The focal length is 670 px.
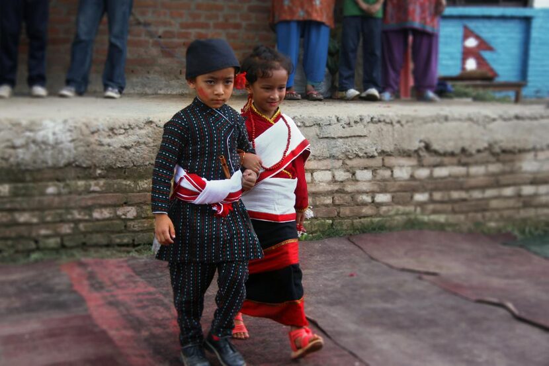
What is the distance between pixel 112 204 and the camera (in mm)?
4027

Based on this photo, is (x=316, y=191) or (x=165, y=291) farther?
(x=316, y=191)

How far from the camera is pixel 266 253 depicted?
2.98 m

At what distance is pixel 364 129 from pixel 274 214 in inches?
69.4

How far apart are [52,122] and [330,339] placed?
204 cm

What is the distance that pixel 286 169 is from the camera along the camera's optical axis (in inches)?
119

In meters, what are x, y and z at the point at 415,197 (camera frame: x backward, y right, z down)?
(-4.82, 1.02, 0.11)

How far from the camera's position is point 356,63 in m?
5.98

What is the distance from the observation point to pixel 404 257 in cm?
441

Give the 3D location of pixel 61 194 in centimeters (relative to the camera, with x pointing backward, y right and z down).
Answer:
(-393, -126, 7)

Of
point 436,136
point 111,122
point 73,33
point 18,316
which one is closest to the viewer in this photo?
point 18,316

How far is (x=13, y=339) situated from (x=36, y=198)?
115cm

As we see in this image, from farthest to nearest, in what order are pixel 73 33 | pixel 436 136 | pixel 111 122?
1. pixel 73 33
2. pixel 436 136
3. pixel 111 122

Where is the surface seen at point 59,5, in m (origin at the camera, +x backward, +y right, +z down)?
(-5.67, -1.83, -1.51)

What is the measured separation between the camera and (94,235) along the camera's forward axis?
13.2 feet

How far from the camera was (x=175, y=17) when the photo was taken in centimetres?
580

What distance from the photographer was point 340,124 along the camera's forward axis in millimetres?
4469

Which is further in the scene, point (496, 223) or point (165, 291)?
point (496, 223)

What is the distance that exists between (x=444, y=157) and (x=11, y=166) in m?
2.94

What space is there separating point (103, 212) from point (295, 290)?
1.58m

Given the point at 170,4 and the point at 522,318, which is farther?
the point at 170,4

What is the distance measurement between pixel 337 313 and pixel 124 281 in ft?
3.88

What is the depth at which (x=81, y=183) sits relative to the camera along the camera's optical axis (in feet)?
13.0
